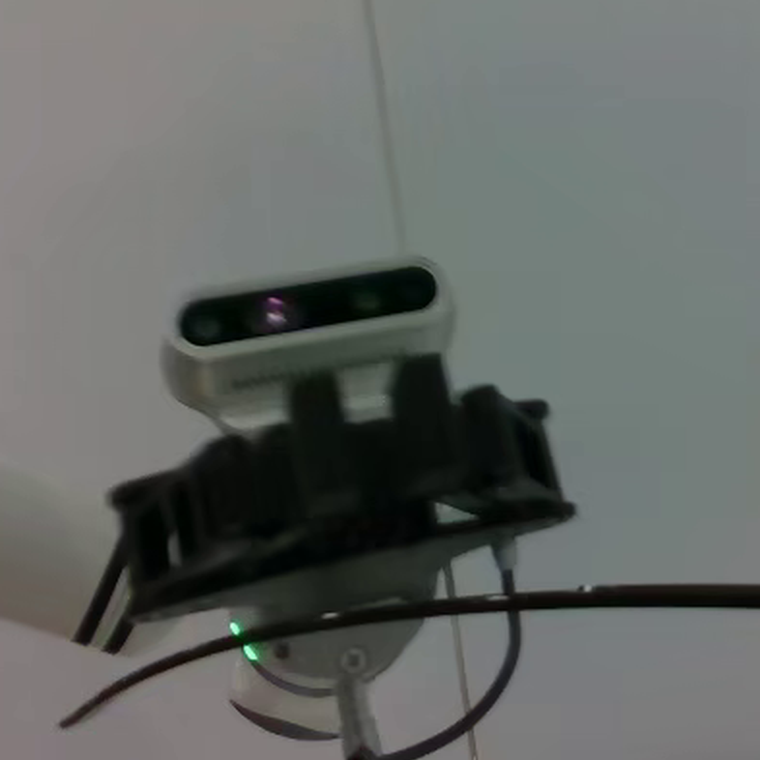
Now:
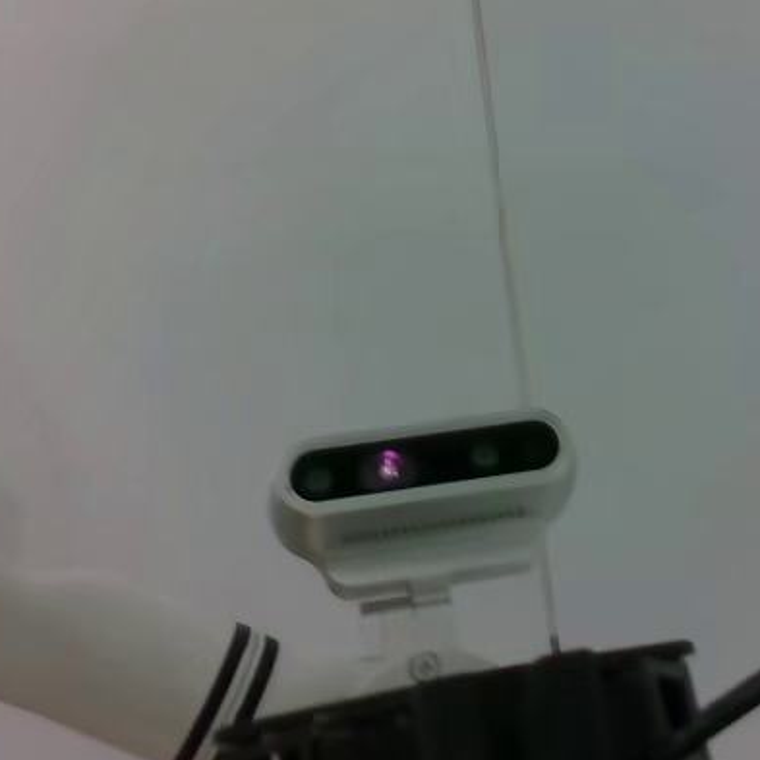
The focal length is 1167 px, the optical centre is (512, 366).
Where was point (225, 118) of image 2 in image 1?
[95, 29]
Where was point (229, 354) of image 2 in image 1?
[110, 271]
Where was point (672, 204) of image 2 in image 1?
[552, 115]
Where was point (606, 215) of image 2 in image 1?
[488, 127]
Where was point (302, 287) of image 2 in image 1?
[183, 201]
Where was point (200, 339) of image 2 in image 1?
[79, 256]
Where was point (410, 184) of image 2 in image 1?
[291, 96]
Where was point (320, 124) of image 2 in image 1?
[195, 35]
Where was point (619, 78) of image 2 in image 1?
out of view
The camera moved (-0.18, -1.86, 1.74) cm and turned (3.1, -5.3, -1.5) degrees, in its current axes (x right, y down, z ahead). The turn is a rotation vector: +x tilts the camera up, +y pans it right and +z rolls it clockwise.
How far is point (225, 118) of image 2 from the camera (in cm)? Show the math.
Match in image 1: (95, 29)
Lens distortion: small
Corrected for the turn = (95, 29) rotated by (-3.1, 5.3, 1.5) degrees = (226, 96)
Disparity in y = 96 - 118 = -22 px
Pixels from centre = 96 - 366 = -270 px
Depth = (focal length · move down - pixels from centre · move ahead) / disparity = (1167 · (-1.86) - (-270) · 1.74) / (-22) = (-2170.62 - (-469.8)) / (-22) = -1700.82 / (-22) = 77.3 cm
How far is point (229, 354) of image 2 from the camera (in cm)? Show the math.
Match in image 1: (110, 271)
Lens distortion: small
Corrected for the turn = (110, 271) rotated by (-3.1, 5.3, 1.5) degrees = (230, 327)
Disparity in y = 327 - 354 = -27 px
Pixels from centre = 327 - 366 = -39 px
Depth = (focal length · move down - pixels from centre · move ahead) / disparity = (1167 · (-1.86) - (-39) · 1.74) / (-27) = (-2170.62 - (-67.86)) / (-27) = -2102.76 / (-27) = 77.9 cm
